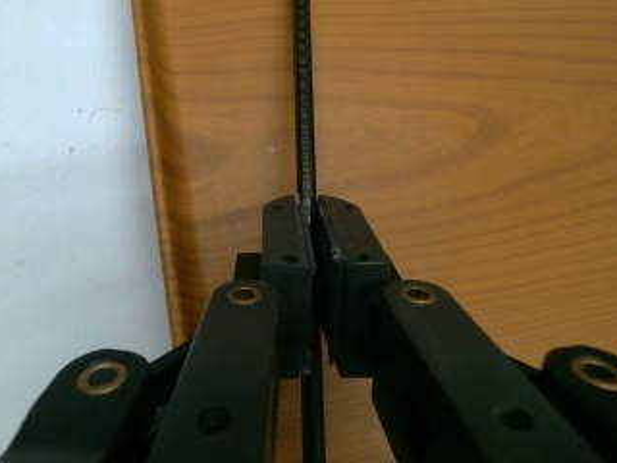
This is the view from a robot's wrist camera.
The point at x=295, y=359 is it farther from camera than the chopstick at pixel x=305, y=95?
Answer: No
Let me know the depth of the point at x=463, y=259. Report lengths in mm.
Answer: 128 millimetres.
Work out how far the point at x=74, y=299 is from the camera's viewpoint. Report lengths in mm.
Answer: Close to 103 millimetres.
So how far is the point at x=463, y=259 from the chopstick at pixel x=305, y=95, in mm?
Answer: Straight line: 67 millimetres.
Between the point at x=66, y=64 and the point at x=74, y=299, how far is it, in mm?
Answer: roughly 73 millimetres
I'd like to know which is nearer the camera: the point at x=265, y=83 or the point at x=216, y=249.
Answer: Looks like the point at x=216, y=249.
